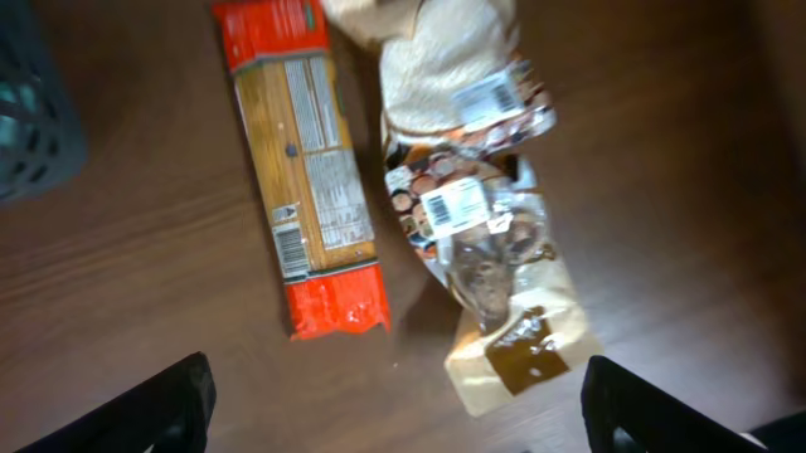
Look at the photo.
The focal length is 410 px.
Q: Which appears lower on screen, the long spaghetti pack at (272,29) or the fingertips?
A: the fingertips
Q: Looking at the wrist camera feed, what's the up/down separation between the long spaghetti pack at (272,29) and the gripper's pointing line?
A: up 8 centimeters
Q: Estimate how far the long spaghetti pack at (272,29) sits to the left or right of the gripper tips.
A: left 10 centimeters
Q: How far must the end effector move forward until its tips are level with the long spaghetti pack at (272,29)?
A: 29 centimeters
